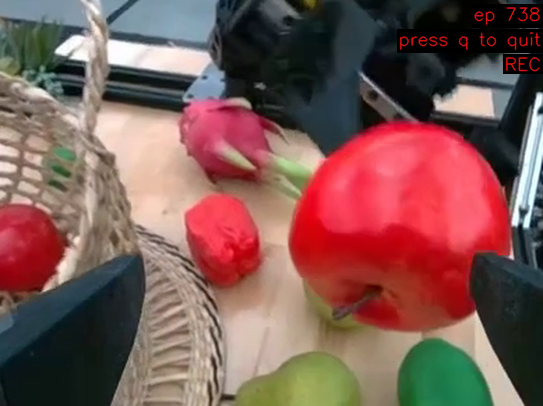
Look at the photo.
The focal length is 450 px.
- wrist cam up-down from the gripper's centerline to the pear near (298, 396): down by 0.18 meters
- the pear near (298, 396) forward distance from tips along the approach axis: 0.15 meters
